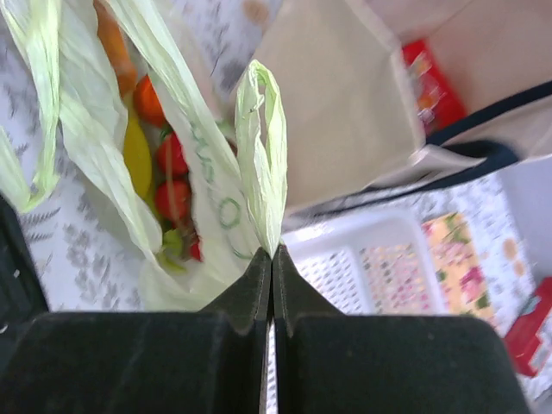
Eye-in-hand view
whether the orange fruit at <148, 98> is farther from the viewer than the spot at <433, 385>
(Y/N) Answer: Y
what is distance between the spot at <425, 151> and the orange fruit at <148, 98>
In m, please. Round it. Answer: 0.25 metres
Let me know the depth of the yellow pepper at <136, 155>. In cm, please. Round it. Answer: 33 centimetres
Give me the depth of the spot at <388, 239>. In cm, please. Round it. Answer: 42 centimetres
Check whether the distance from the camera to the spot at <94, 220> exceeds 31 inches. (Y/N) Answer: N
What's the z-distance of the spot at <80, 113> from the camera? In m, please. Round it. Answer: 0.24 metres
